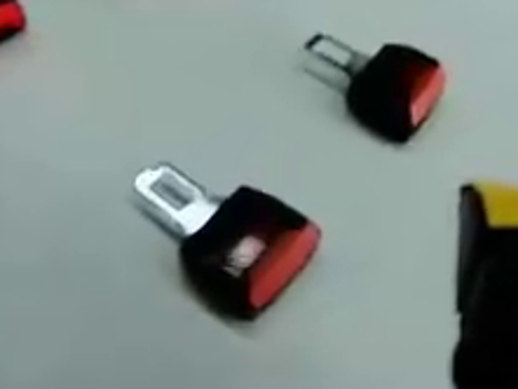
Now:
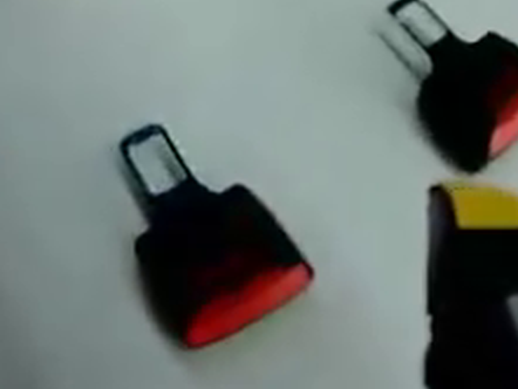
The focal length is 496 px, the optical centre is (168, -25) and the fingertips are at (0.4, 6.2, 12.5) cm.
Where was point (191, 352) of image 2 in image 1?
[245, 321]
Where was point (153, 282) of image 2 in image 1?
[196, 275]
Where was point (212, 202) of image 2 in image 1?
[230, 203]
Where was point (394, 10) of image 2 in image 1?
[310, 47]
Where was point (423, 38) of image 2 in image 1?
[338, 62]
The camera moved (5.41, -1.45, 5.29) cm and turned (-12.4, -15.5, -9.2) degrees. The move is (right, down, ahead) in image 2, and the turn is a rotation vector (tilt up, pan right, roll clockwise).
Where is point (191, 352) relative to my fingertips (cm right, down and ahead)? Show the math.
Same point in image 1: (245, 321)
Lens distortion: large, but it has little effect on this depth
Corrected for the turn = (245, 321) rotated by (12.4, 15.5, 9.2) degrees = (326, 213)
Parallax in y = 213 - 352 = -139 px
Pixels from centre = 213 - (-25) = 238 px
Depth = (focal length · move down - pixels from centre · move ahead) / parallax = (496 · (-1.45) - 238 · 5.29) / (-139) = (-719.2 - 1259.02) / (-139) = -1978.22 / (-139) = 14.2 cm
Right of the camera ≈ 0.8 cm
Down from the camera ≈ 13.8 cm
From the fingertips = (right, down, depth) - fingertips = (0.8, 13.8, 14.2) - (0.4, 6.2, 12.5) = (0.4, 7.6, 1.7) cm
Would closing now pinch that exact spot? no
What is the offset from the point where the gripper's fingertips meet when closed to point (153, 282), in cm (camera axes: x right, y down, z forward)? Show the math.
Same point in image 1: (196, 275)
Lens distortion: large, but it has little effect on this depth
Corrected for the turn = (196, 275) rotated by (12.4, 15.5, 9.2) degrees = (288, 163)
Parallax in x = 288 - 153 = 135 px
Pixels from centre = 288 - 168 = 120 px
Depth = (focal length · move right - pixels from centre · move ahead) / parallax = (496 · 5.41 - 120 · 5.29) / 135 = (2683.36 - 634.8) / 135 = 2048.56 / 135 = 15.2 cm
Right of the camera ≈ -0.5 cm
Down from the camera ≈ 11.0 cm
From the fingertips = (right, down, depth) - fingertips = (-0.5, 11.0, 15.2) - (0.4, 6.2, 12.5) = (-0.9, 4.8, 2.7) cm
Would closing now pinch that exact spot? no
